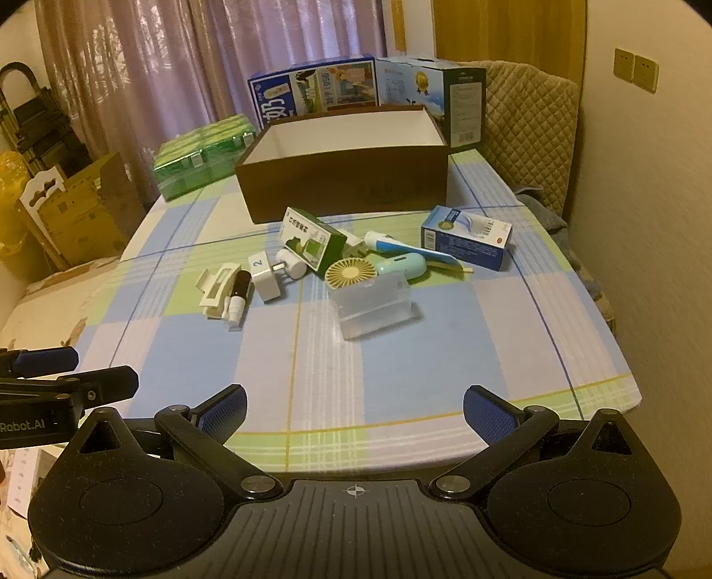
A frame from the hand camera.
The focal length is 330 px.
> the depth at the table at [511, 356], in cm?
33.3 centimetres.
> How far into the scene is the point at [359, 421], counting from the camera, in cm?
30.9 centimetres.
> How distant is the point at [583, 223] from the table at [511, 356], in cm?
90.3 centimetres.
> For this image, determine the depth of the point at [583, 223]. Measure in cm.
91.2 centimetres.
